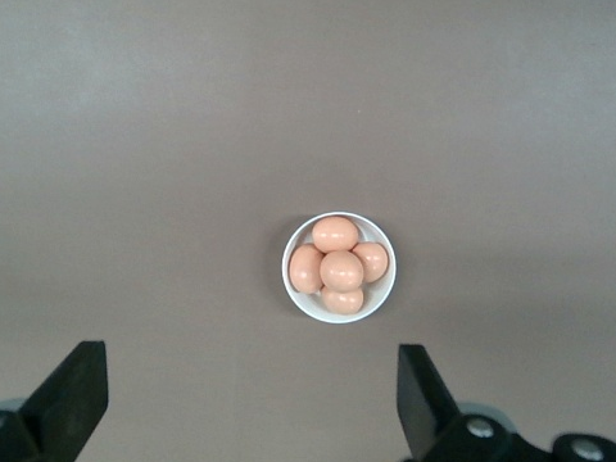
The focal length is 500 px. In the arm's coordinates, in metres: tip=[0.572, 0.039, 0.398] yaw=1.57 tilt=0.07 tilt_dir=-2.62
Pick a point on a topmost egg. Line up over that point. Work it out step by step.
Topmost egg: pixel (333, 232)
Going straight down, the gripper lands at: (289, 208)
Gap right in the picture ≈ 0.045 m
Gap up in the picture ≈ -0.020 m
Picture right, in the arm's axes = (cos(yaw), sin(yaw)) = (cos(1.57), sin(1.57)) = (0.001, 1.000)
Picture up, in the arm's axes = (-sin(yaw), cos(yaw)) = (-1.000, 0.001)
Move = gap right × picture right + gap up × picture up = 0.045 × (0.001, 1.000) + (-0.020) × (-1.000, 0.001) = (0.020, 0.045) m
Goal = tip + move = (0.572, 0.039) + (0.020, 0.045) = (0.592, 0.084) m
Distance to move = √(0.020² + 0.045²) = 0.049 m
Lined up before moving (within 0.02 m)? 0.049 ≥ 0.02, so no
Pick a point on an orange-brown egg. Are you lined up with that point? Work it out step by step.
Orange-brown egg: pixel (372, 254)
Going straight down, the gripper lands at: (289, 208)
Gap right in the picture ≈ 0.087 m
Gap up in the picture ≈ -0.044 m
Picture right, in the arm's axes = (cos(yaw), sin(yaw)) = (cos(1.57), sin(1.57)) = (0.001, 1.000)
Picture up, in the arm's axes = (-sin(yaw), cos(yaw)) = (-1.000, 0.001)
Move = gap right × picture right + gap up × picture up = 0.087 × (0.001, 1.000) + (-0.044) × (-1.000, 0.001) = (0.044, 0.087) m
Goal = tip + move = (0.572, 0.039) + (0.044, 0.087) = (0.616, 0.126) m
Distance to move = √(0.044² + 0.087²) = 0.097 m
Lined up (within 0.02 m)? 0.097 ≥ 0.02, so no
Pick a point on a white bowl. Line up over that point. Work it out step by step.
White bowl: pixel (376, 293)
Going straight down, the gripper lands at: (289, 208)
Gap right in the picture ≈ 0.092 m
Gap up in the picture ≈ -0.088 m
Picture right, in the arm's axes = (cos(yaw), sin(yaw)) = (cos(1.57), sin(1.57)) = (0.001, 1.000)
Picture up, in the arm's axes = (-sin(yaw), cos(yaw)) = (-1.000, 0.001)
Move = gap right × picture right + gap up × picture up = 0.092 × (0.001, 1.000) + (-0.088) × (-1.000, 0.001) = (0.088, 0.092) m
Goal = tip + move = (0.572, 0.039) + (0.088, 0.092) = (0.660, 0.131) m
Distance to move = √(0.088² + 0.092²) = 0.127 m
Lined up before moving (within 0.02 m)? 0.127 ≥ 0.02, so no
